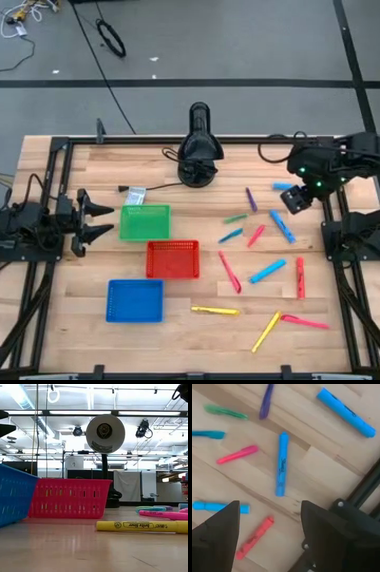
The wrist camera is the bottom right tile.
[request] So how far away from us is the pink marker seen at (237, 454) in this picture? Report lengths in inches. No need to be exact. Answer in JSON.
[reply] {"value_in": 13}
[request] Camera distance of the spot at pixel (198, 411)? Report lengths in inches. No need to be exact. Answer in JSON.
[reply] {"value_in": 12}
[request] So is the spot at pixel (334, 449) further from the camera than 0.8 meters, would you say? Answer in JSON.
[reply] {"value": false}
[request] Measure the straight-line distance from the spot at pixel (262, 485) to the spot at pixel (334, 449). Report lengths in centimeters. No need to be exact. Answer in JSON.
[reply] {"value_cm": 15}
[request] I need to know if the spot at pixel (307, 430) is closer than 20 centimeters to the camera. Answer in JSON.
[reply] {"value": false}
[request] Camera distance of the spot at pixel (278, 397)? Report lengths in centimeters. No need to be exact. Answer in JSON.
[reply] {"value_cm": 31}
